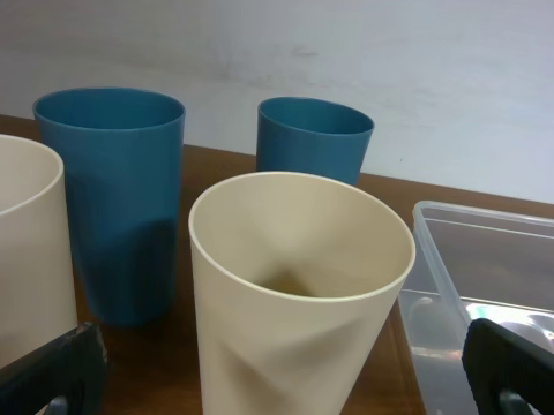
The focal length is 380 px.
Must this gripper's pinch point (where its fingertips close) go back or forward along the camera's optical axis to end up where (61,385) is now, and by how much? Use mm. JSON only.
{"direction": "back", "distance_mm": 17}

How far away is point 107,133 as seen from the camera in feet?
0.686

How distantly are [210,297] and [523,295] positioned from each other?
36.4 centimetres

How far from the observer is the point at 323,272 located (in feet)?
0.683

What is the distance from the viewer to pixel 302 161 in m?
0.264

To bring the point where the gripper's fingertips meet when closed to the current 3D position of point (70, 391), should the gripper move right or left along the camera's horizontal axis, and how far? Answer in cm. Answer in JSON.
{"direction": "left", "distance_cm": 4.7}

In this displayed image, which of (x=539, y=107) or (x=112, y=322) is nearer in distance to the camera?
(x=112, y=322)

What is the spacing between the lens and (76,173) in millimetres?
222

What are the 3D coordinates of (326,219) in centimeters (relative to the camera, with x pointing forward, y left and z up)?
(19.8, -2.6, -0.6)

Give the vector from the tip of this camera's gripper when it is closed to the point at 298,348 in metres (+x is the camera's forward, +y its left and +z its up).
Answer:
(0.036, -0.005, -0.016)

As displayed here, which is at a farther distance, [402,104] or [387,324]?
[402,104]

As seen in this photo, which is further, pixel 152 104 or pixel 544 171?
pixel 544 171

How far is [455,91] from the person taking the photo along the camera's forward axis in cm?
54.4

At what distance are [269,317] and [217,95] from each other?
521 millimetres

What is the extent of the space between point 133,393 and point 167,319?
2.57 inches

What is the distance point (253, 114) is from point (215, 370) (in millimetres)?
493

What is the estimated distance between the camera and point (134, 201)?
240mm

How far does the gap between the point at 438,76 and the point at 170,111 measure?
42.8 centimetres

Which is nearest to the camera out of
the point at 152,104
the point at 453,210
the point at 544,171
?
the point at 152,104

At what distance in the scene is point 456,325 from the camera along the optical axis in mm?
221

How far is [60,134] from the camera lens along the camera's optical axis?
20.9cm

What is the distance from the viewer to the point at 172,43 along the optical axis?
559 mm

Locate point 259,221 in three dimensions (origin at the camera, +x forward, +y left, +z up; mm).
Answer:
(196, 9, -7)

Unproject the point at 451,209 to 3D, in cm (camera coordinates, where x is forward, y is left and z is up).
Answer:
(32.5, -15.5, -0.1)

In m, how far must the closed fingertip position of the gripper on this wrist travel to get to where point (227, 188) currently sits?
0.090

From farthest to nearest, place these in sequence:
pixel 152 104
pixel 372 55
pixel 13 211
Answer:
pixel 372 55 → pixel 152 104 → pixel 13 211

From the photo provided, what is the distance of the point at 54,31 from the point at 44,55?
1.76 inches
